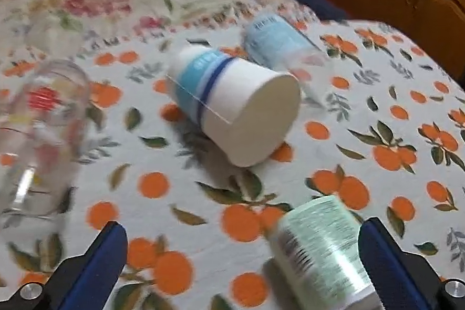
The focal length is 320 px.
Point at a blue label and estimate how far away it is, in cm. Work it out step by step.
Position in the image: (196, 83)
Endpoints: (185, 112), (215, 50)
Size in pixels = √((215 - 185)² + (112 - 50)²) = 69 px
Physical size ≈ 5.0 cm
Depth = focal length · physical size / size in pixels = 320 · 5.0 / 69 = 23.2 cm
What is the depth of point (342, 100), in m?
0.296
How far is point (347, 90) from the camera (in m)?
0.309
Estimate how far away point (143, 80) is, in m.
0.287
